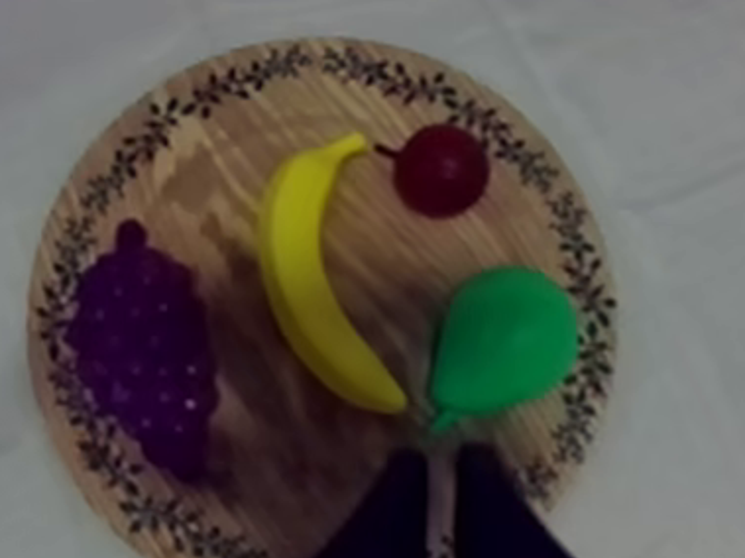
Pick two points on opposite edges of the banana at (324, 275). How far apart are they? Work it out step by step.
Actual size ≈ 12.5 cm
Edges: (305, 149), (343, 398)
Size in the image = √((343 − 305)² + (398 − 149)²) = 252 px
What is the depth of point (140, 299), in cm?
31.5
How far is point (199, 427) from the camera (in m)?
0.326
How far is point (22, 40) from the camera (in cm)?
36.5
